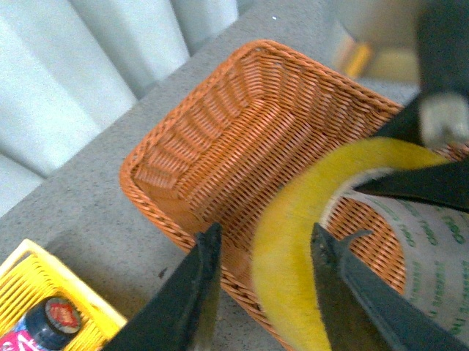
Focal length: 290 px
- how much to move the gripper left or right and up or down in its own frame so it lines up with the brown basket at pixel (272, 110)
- The gripper should go 0.039 m right and 0.041 m down.
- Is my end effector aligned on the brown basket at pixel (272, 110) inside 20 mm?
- no
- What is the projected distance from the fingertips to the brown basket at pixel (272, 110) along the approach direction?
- The brown basket at pixel (272, 110): 0.284 m.
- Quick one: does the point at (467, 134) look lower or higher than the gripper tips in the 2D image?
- In the 2D image, the point at (467, 134) appears higher than the gripper tips.
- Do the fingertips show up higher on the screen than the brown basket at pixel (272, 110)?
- No.
